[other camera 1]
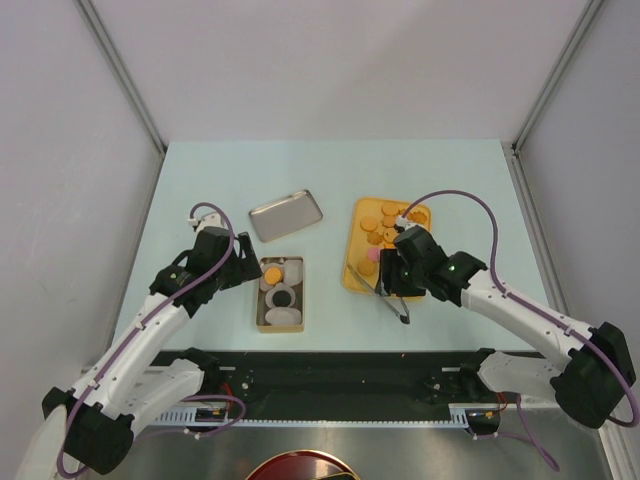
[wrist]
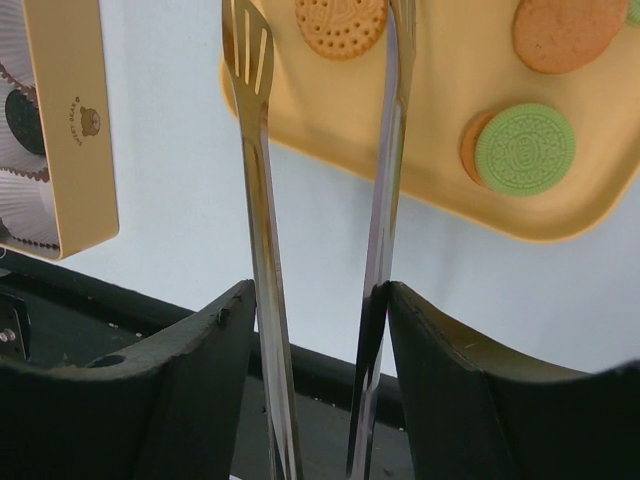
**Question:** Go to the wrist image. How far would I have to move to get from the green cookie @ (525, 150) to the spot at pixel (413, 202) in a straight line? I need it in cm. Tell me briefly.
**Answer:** Around 6.5 centimeters, point to point.

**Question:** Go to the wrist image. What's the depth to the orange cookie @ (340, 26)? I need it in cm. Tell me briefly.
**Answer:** It's roughly 20.1 centimeters from the lens.

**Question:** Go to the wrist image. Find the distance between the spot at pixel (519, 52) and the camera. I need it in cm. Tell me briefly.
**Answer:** Somewhere near 18.1 centimeters.

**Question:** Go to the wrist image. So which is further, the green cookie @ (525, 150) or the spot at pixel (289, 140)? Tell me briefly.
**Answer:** The spot at pixel (289, 140) sits farther back.

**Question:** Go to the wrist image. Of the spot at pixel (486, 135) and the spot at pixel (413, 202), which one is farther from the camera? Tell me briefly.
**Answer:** Farther: the spot at pixel (413, 202)

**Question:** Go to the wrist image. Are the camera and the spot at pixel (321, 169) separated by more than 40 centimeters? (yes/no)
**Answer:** No.

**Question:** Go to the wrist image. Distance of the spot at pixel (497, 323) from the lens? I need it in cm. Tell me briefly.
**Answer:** 23.6 centimeters from the camera.

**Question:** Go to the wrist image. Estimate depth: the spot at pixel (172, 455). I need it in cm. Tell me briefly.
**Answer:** Depth: 7.1 centimeters.

